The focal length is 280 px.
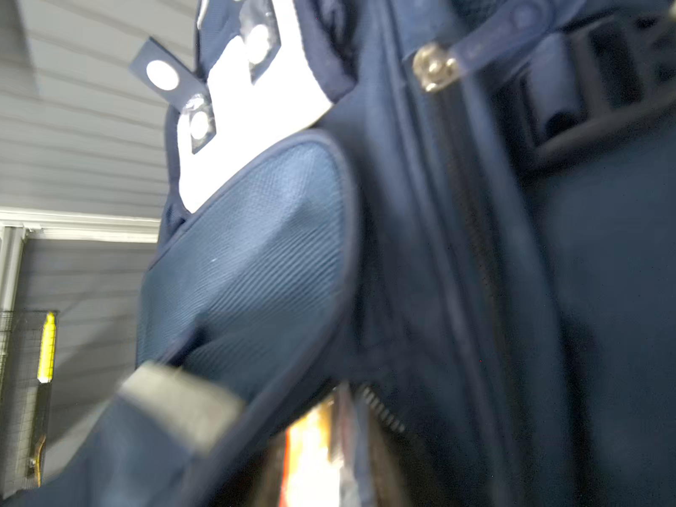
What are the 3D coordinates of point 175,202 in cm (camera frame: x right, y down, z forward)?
(-11.3, -3.4, 19.4)

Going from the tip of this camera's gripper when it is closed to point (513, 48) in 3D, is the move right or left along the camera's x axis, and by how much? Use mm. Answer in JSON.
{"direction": "right", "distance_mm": 52}

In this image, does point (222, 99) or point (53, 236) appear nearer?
point (222, 99)

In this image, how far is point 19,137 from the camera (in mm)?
480

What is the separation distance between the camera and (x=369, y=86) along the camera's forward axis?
9.5cm

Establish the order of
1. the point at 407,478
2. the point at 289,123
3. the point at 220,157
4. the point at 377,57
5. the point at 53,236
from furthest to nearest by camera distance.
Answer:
the point at 53,236
the point at 220,157
the point at 289,123
the point at 377,57
the point at 407,478

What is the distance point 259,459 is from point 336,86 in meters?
0.112

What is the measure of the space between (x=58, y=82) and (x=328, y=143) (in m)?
0.576

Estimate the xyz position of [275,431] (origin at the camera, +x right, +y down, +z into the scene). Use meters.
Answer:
(-0.016, 0.042, 0.073)

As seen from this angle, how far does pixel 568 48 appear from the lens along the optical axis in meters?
0.073

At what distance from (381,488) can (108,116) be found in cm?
65.6

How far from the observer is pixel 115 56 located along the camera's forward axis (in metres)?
0.405

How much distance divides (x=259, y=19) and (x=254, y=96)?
40 mm

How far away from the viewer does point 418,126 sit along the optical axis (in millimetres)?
80

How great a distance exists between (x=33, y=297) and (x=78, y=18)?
1.944 feet

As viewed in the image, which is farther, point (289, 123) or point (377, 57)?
point (289, 123)

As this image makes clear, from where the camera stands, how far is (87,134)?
509 mm

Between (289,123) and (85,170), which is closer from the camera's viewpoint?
(289,123)

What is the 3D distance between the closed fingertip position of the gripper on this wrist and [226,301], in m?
0.061

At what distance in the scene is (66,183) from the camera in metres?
0.607

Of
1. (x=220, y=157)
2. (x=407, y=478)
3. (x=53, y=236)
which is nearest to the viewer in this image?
(x=407, y=478)

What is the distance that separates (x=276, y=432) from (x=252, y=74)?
151 mm

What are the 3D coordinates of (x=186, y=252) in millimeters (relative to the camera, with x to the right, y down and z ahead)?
(-89, -1, 164)

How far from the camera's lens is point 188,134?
179 mm

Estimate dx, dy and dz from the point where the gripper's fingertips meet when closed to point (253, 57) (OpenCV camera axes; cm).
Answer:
(-4.0, -14.4, 5.0)

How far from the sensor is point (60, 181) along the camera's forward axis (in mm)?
599

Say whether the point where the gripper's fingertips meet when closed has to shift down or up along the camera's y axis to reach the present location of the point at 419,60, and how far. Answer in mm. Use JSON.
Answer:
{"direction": "up", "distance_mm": 101}
